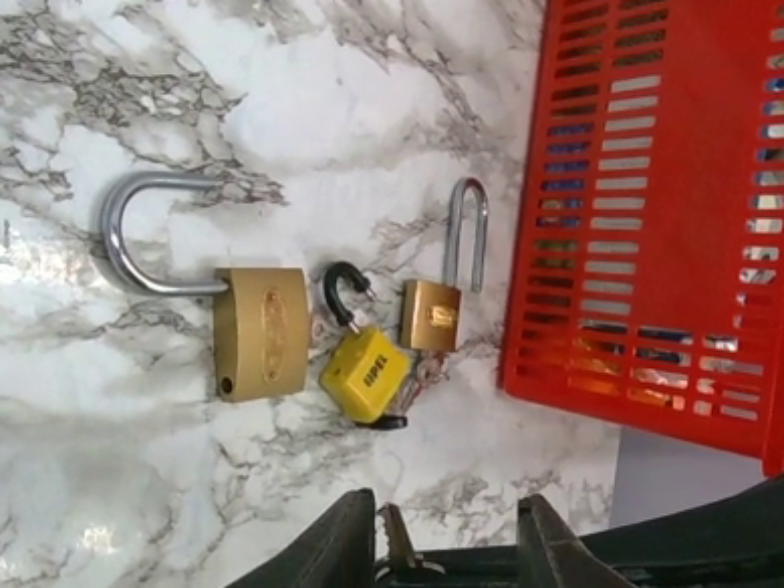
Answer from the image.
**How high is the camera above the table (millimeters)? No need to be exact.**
313 millimetres.

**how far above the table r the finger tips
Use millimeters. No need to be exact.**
235 millimetres.

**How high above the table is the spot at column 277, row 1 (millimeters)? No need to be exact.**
0 millimetres.

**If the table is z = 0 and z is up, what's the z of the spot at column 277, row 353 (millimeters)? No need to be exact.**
17 millimetres.

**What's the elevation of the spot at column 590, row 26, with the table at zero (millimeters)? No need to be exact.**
47 millimetres.

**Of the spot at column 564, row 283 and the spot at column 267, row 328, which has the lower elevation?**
The spot at column 267, row 328.

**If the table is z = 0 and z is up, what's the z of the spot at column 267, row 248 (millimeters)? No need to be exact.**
0 millimetres.

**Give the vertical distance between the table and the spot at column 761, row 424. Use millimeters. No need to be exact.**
216 millimetres.

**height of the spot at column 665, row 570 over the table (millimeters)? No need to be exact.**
265 millimetres.

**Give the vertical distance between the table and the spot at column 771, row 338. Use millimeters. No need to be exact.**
215 millimetres.

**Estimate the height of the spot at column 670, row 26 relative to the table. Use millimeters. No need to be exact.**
115 millimetres.

